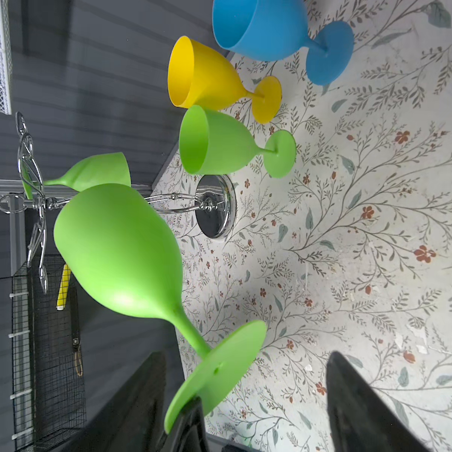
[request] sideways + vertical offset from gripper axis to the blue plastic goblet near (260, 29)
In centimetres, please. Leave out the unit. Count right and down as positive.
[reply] [1.8, -13.2]
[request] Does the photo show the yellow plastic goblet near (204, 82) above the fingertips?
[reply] Yes
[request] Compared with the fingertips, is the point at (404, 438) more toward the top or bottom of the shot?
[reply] Bottom
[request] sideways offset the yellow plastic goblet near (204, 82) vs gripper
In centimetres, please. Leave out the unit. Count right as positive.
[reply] -5.0
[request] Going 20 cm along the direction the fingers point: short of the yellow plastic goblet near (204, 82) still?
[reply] Yes
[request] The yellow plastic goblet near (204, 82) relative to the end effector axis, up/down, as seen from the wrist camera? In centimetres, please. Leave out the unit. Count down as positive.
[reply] -8.9
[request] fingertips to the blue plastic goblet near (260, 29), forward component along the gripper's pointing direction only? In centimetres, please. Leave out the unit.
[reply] 23.8
